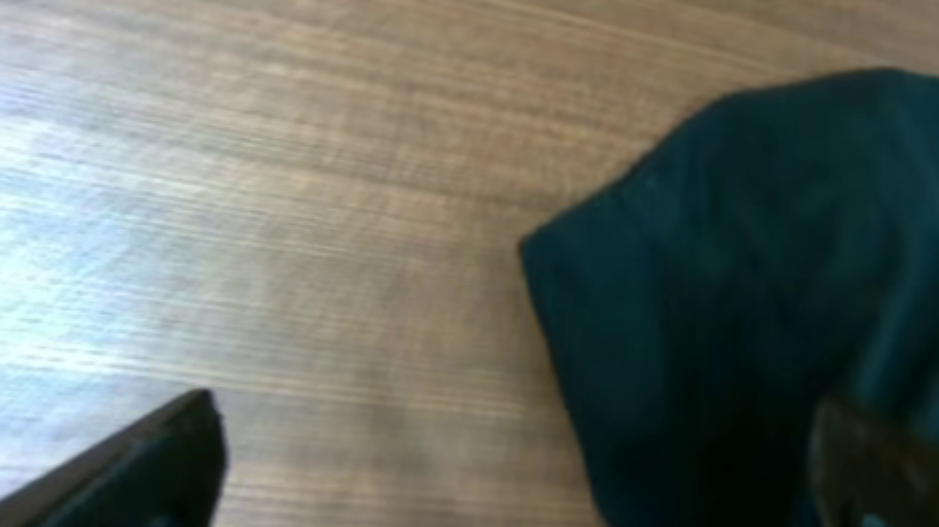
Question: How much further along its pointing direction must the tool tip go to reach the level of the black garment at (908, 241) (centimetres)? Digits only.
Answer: 11.5

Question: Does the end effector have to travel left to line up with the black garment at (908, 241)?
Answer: no

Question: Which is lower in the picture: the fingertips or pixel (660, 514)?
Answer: pixel (660, 514)

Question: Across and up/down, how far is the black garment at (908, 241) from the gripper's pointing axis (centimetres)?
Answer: right 12.1, then down 3.9

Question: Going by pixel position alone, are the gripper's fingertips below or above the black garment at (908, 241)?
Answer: below

